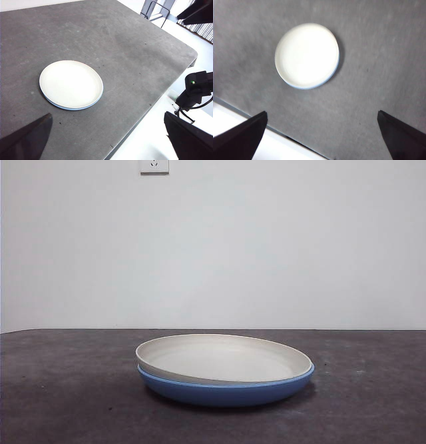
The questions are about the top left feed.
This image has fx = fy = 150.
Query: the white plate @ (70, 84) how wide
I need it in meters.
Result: 0.210
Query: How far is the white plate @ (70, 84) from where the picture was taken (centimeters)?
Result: 52.9
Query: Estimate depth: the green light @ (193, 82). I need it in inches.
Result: 20.1
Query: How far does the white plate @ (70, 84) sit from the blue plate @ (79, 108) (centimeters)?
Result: 10.5
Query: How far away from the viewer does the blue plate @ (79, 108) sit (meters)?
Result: 0.471
